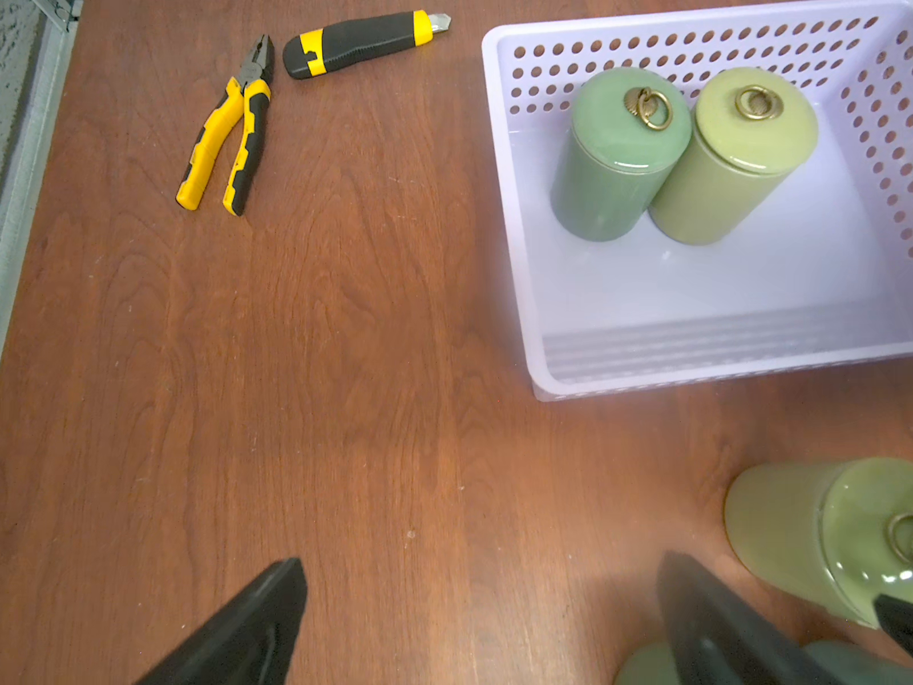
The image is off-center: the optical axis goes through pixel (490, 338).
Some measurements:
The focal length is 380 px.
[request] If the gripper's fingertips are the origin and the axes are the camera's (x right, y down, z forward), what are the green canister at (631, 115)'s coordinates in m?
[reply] (0.094, -0.192, 0.150)
